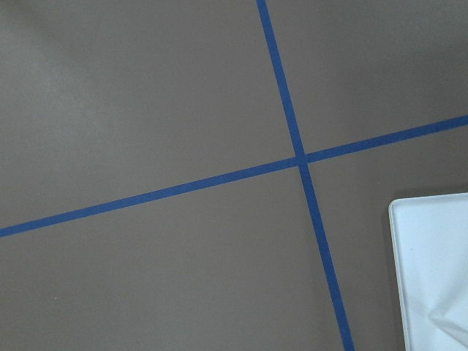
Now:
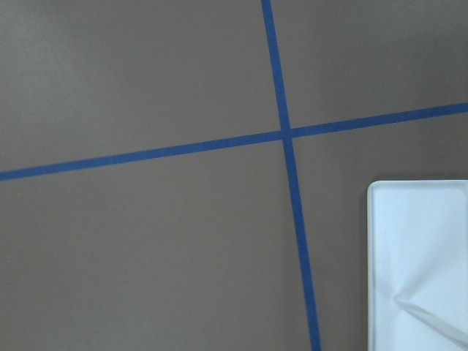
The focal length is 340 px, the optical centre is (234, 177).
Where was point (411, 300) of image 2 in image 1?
[446, 316]
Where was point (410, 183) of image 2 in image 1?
[432, 198]
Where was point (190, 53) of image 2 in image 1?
[202, 92]
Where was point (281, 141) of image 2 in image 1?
[297, 167]
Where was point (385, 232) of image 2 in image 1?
[411, 249]
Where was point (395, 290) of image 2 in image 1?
[429, 307]
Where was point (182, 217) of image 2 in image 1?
[209, 249]
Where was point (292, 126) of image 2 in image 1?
[306, 152]
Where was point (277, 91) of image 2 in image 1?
[289, 119]
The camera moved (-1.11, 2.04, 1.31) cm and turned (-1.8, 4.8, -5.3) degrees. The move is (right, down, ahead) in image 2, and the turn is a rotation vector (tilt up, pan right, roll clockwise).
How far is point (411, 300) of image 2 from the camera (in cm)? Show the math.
Same point in image 1: (446, 316)
Lens distortion: small
Without the rotation = (446, 316) rotated by (1.8, -4.8, 5.3) degrees = (394, 314)
Shift in x = 394 − 411 = -17 px
Pixels from centre = 394 − 234 = 160 px
Depth = (focal length × move right − pixels from centre × move ahead) ÷ shift = (340 × (-1.11) − 160 × 1.31) ÷ (-17) = (-377.4 − 209.6) ÷ (-17) = -587 ÷ (-17) = 34.5 cm
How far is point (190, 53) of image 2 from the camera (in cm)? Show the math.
Same point in image 1: (202, 92)
Lens distortion: small
Without the rotation = (202, 92) rotated by (1.8, -4.8, 5.3) degrees = (181, 76)
Shift in y = 76 − 53 = 23 px
Pixels from centre = 76 − 177 = -101 px
Depth = (focal length × move down − pixels from centre × move ahead) ÷ shift = (340 × 2.04 − (-101) × 1.31) ÷ 23 = (693.6 − (-132.31)) ÷ 23 = 825.91 ÷ 23 = 35.9 cm
